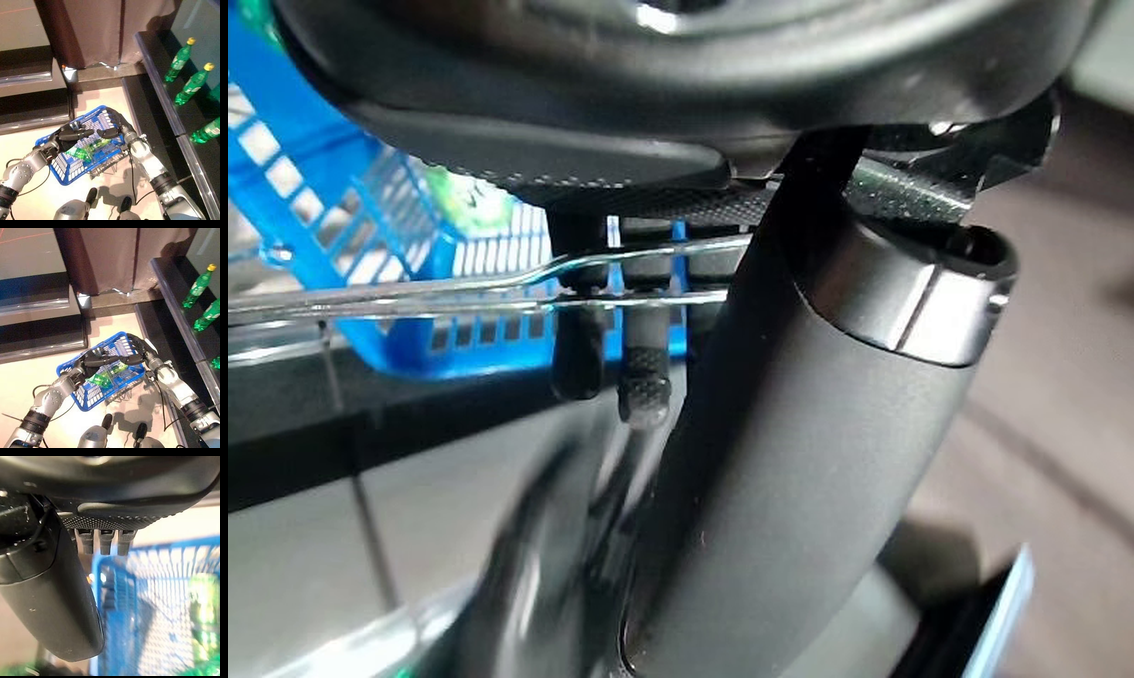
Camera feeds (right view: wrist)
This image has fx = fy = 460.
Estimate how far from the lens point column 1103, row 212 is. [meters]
approximately 0.765 m
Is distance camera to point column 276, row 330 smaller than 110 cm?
yep
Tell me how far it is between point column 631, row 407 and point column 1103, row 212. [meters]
approximately 0.946 m
